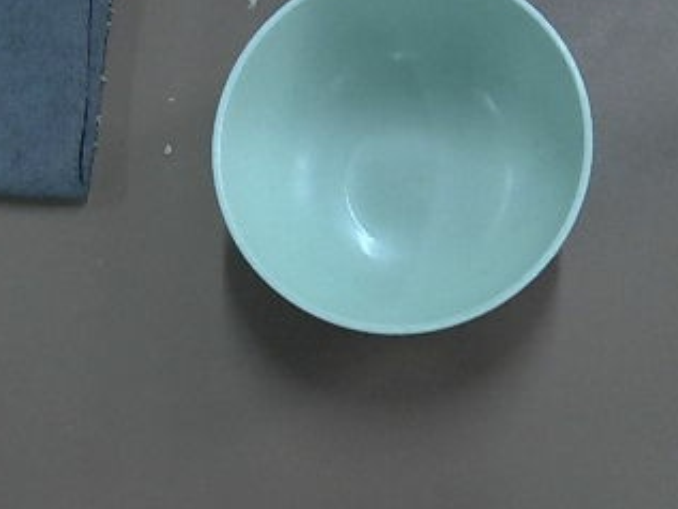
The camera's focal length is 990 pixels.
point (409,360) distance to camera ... 16 inches
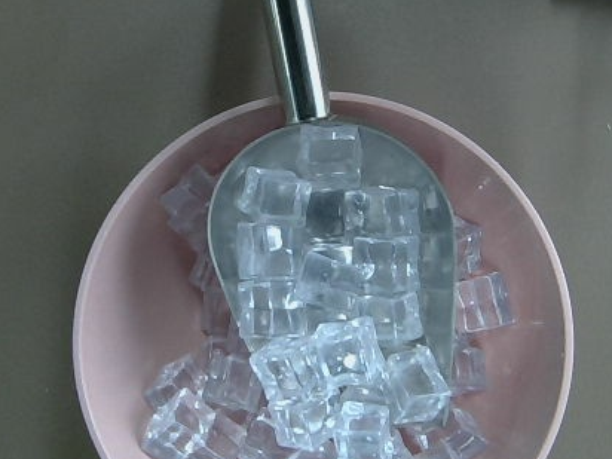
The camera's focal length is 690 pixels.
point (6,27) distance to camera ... 15 inches
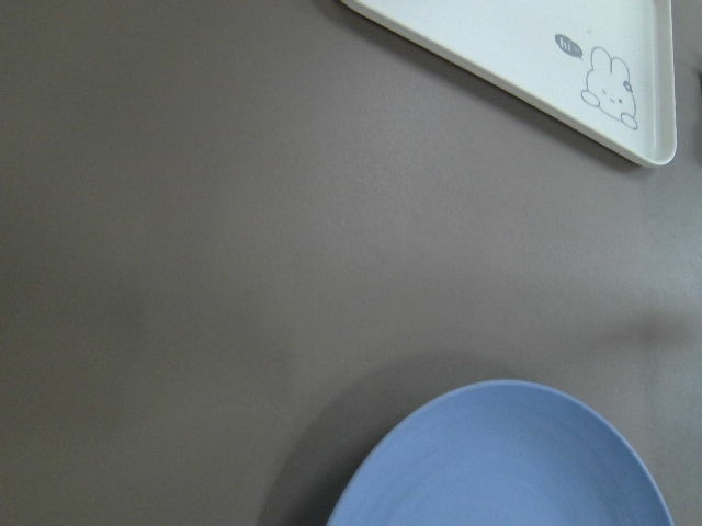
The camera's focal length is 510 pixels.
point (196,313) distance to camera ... 9 inches
